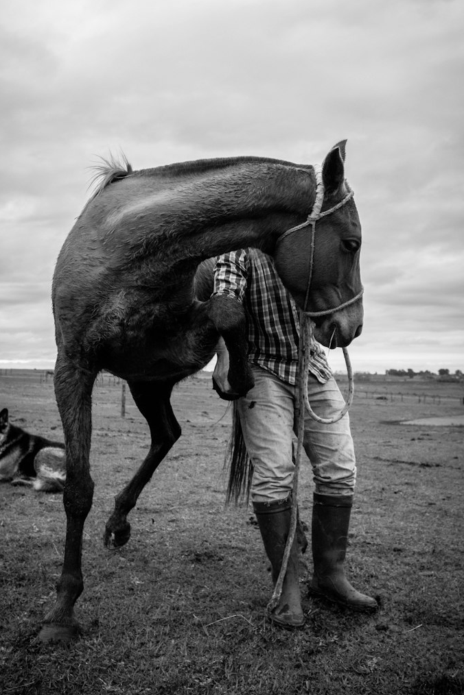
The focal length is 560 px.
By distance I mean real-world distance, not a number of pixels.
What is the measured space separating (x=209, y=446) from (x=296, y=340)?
11.4 metres

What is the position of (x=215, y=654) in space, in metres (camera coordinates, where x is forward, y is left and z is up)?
(3.49, 0.10, -1.79)

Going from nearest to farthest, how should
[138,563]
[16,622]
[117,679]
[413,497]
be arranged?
1. [117,679]
2. [16,622]
3. [138,563]
4. [413,497]

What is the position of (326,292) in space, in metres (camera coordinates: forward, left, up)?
(3.60, -0.60, 0.36)

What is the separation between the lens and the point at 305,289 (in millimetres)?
3591

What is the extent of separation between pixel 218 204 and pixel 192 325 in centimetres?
101

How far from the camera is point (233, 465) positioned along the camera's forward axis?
531 cm

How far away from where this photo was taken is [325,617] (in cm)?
411

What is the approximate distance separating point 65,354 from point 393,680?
269 cm

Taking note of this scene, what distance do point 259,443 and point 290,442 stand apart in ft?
0.75

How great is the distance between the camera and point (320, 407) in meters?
4.53

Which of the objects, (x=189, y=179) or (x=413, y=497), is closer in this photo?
(x=189, y=179)

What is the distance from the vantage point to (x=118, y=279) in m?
3.58

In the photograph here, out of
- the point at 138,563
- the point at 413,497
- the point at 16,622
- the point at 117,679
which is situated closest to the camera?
the point at 117,679

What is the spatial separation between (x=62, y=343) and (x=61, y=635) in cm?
178

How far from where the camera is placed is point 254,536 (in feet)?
20.5

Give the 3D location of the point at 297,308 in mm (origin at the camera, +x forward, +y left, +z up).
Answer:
(3947, -454, 280)

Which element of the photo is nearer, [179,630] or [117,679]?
[117,679]

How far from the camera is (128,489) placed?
5.03 m

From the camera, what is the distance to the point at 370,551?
18.9ft

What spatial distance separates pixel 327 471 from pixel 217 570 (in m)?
1.39

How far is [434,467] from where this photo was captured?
507 inches

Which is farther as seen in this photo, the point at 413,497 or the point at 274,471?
the point at 413,497
